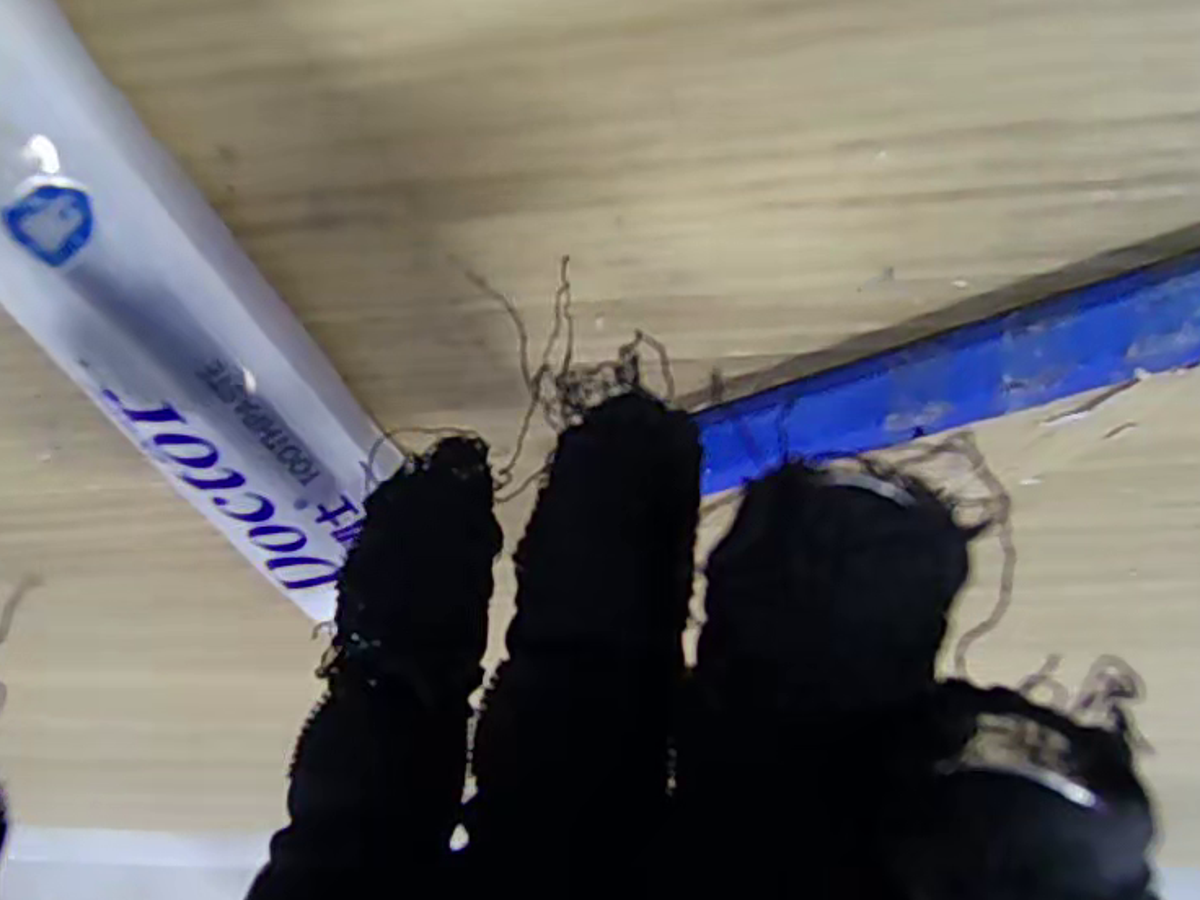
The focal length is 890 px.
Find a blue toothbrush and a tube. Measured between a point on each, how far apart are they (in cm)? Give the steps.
Blue toothbrush: pixel (1106, 326), depth: about 12.4 cm
Tube: pixel (124, 300), depth: about 11.1 cm
Offset in the image plane: about 13.1 cm
Depth offset = 12.4 - 11.1 = 1.3 cm
Straight-line distance = sqrt(offset in the image plane^2 + depth offset^2) = sqrt(13.1^2 + 1.3^2) = 13.2 cm
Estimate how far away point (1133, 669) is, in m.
0.239
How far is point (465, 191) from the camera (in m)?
0.122
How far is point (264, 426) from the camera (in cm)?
12.8
